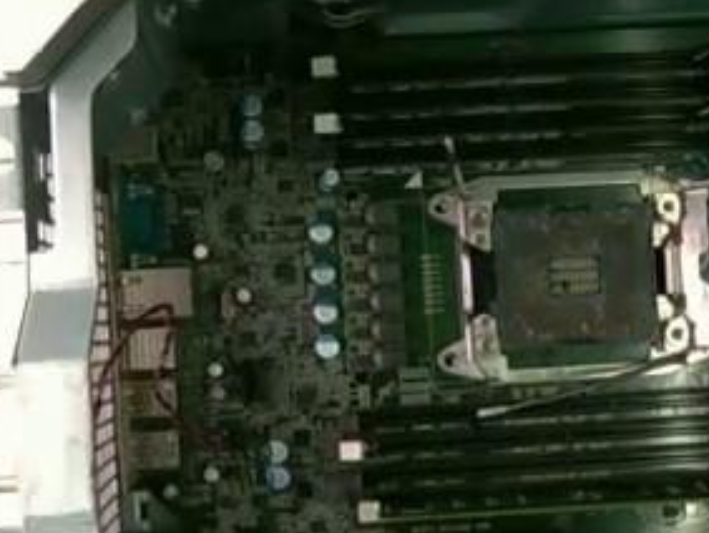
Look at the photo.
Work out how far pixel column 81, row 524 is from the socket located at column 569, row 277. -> 8.5in.
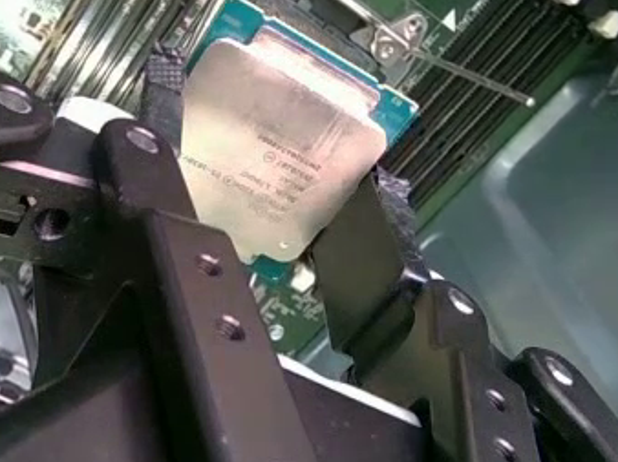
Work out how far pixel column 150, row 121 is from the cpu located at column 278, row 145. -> 1.3in.
